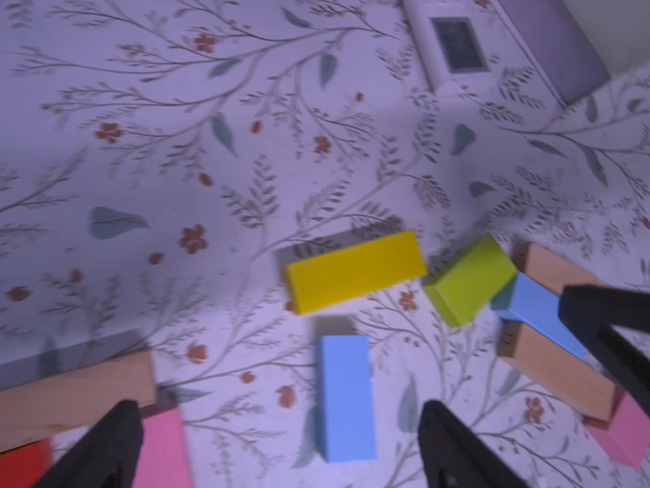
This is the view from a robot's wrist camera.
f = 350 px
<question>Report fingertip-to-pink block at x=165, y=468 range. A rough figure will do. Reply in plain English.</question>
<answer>It measures 11 centimeters.</answer>
